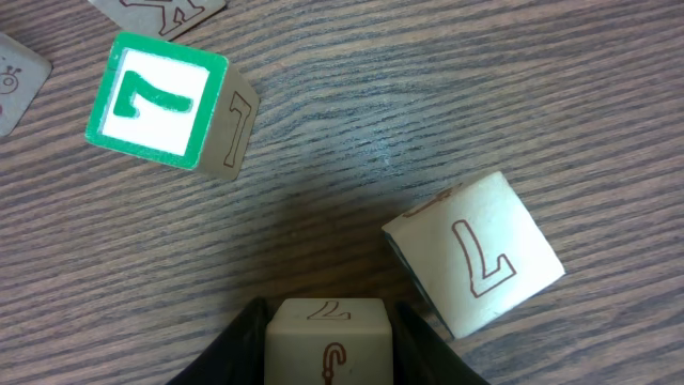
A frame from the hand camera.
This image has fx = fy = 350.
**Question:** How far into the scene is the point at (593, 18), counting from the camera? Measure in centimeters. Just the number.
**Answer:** 11.2

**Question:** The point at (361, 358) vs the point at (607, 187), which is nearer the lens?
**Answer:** point at (361, 358)

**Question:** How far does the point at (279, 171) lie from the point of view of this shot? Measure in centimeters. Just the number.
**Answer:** 11.2

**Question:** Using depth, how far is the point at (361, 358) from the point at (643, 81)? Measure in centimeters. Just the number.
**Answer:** 12.2

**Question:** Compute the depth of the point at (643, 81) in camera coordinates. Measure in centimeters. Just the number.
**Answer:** 11.0

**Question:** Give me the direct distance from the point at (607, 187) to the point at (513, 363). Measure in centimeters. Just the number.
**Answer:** 6.3

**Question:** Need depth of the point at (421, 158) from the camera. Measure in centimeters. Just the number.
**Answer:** 11.1

